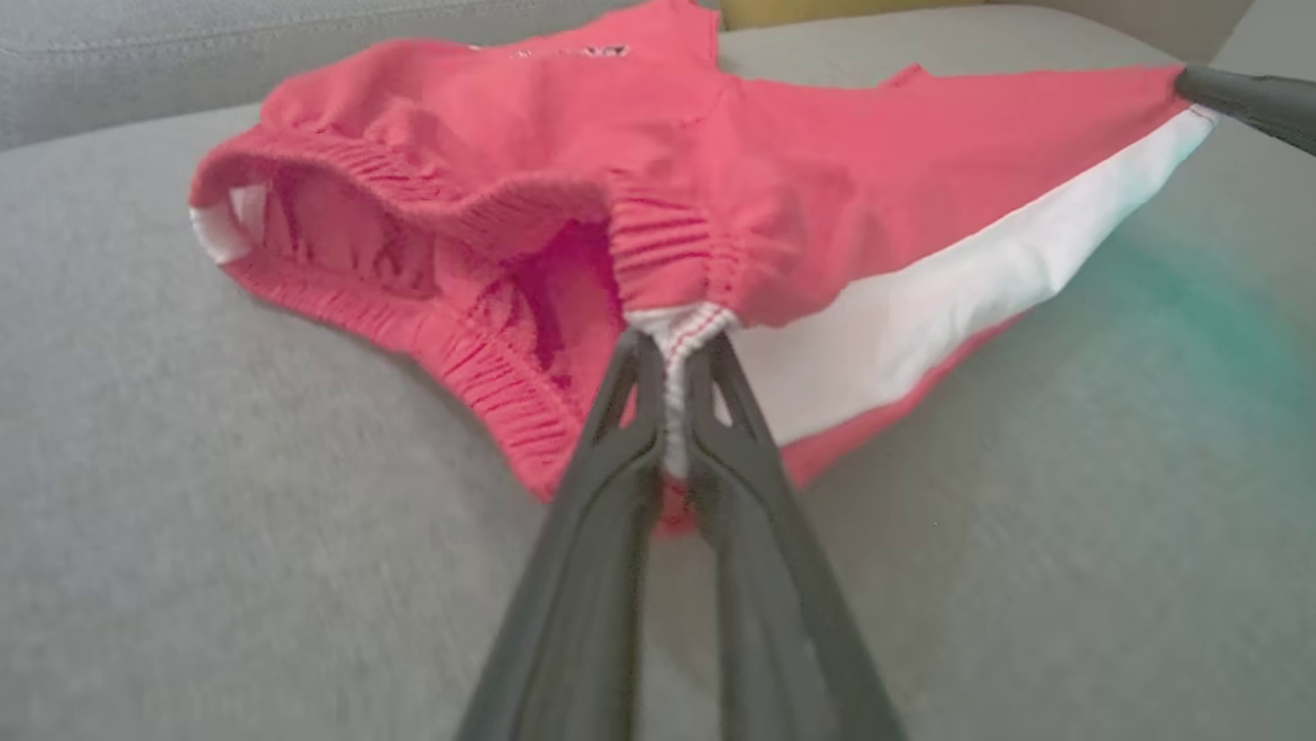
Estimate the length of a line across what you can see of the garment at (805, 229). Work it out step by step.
True span ≈ 30.5 cm
Opposite edges: (225, 268), (1134, 207)
Span in pixels = sqrt((1134 - 225)^2 + (268 - 207)^2) = 911 px
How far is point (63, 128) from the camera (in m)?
0.36
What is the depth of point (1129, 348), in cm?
24.9
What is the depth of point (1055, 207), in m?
0.23
